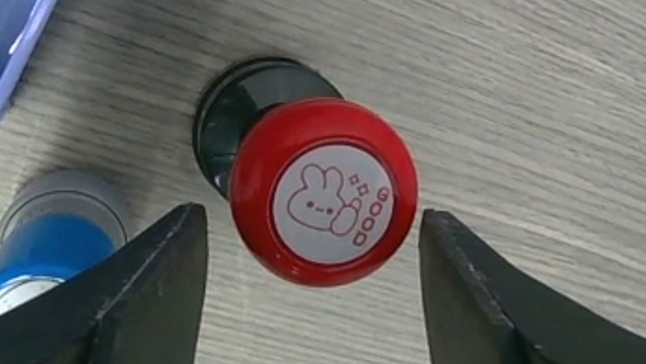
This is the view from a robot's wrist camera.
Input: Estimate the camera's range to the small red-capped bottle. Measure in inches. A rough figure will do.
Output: 5 inches
